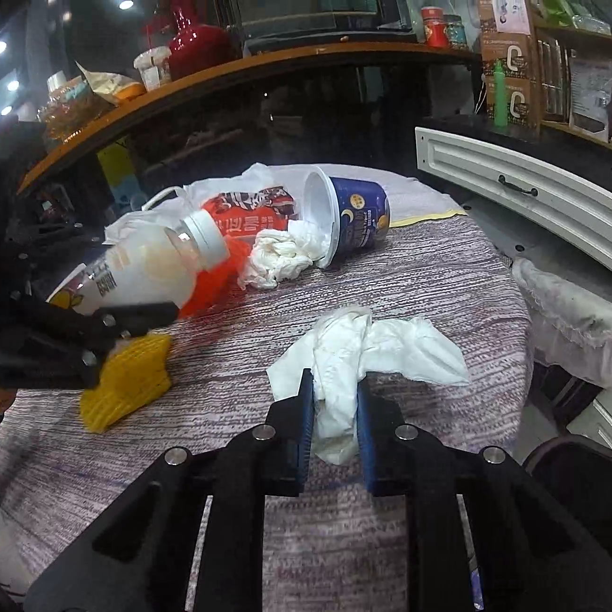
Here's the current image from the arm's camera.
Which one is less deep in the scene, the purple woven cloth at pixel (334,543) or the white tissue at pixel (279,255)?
The purple woven cloth.
